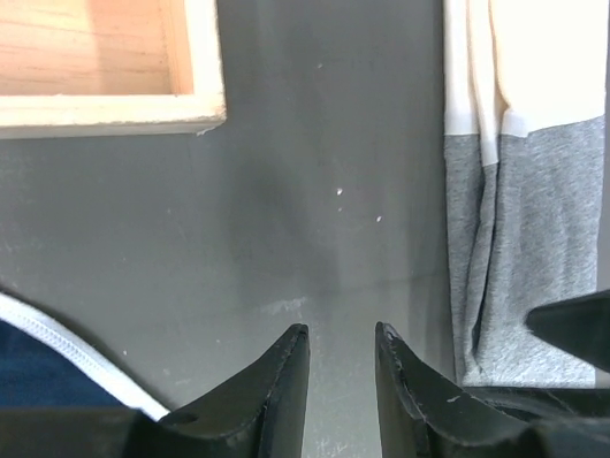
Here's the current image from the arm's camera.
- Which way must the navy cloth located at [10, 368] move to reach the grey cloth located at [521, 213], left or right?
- Right
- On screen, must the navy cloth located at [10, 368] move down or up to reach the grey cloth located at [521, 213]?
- Up
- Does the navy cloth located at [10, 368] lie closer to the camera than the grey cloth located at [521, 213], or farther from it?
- Closer
